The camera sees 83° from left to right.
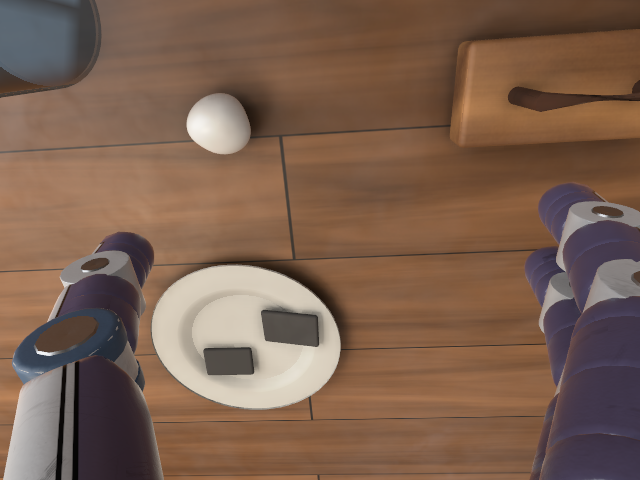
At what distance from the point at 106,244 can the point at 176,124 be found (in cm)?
15.5

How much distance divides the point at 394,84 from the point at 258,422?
0.358 m

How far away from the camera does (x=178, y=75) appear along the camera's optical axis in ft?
0.777

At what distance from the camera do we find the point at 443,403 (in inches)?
14.71

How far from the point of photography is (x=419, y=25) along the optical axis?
0.722 ft

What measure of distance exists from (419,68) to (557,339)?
19.3 cm

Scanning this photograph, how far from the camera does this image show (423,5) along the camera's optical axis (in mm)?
215

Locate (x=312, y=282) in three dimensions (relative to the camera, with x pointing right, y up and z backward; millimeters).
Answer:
(-6, -36, -309)

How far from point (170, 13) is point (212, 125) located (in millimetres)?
75

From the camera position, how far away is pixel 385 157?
258 mm

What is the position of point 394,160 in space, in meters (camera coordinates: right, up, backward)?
(0.053, 0.056, -0.259)

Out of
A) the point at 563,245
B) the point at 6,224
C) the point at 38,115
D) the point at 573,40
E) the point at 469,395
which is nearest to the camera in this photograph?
the point at 563,245

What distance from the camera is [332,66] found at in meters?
0.232

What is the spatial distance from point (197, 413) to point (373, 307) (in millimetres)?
231

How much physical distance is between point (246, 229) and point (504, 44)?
207 mm

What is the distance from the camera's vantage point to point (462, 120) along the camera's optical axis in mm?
222

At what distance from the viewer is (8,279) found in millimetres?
316

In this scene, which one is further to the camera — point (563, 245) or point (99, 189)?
point (99, 189)

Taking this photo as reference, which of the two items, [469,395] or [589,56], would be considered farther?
[469,395]

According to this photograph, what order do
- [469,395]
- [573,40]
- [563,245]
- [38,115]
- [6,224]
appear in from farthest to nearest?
[469,395]
[6,224]
[38,115]
[573,40]
[563,245]

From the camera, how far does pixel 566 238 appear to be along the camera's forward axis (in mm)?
97

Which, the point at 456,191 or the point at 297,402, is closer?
the point at 456,191

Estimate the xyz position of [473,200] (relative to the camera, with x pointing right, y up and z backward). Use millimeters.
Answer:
(114, 29, -271)
